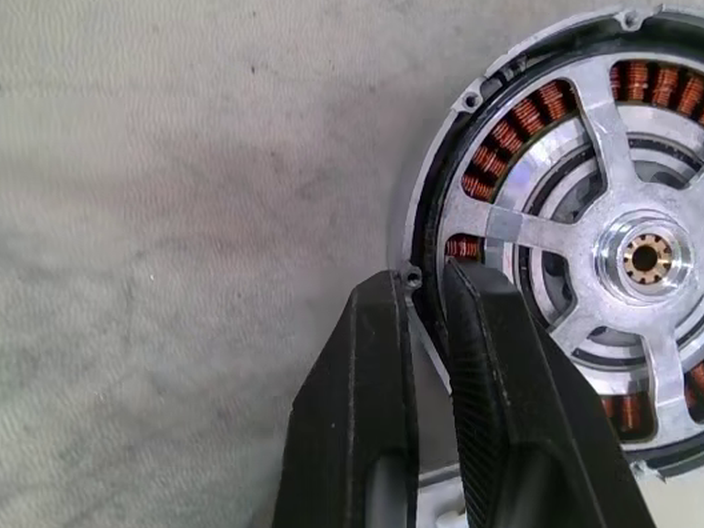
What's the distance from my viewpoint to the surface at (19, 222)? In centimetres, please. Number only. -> 9.3
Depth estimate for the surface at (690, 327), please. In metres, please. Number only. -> 0.105
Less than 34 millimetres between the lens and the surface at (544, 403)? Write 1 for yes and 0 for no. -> 0
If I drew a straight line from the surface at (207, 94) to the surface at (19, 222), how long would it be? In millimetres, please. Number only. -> 41
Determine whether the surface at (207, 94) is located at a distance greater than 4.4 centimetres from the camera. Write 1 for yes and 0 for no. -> 1
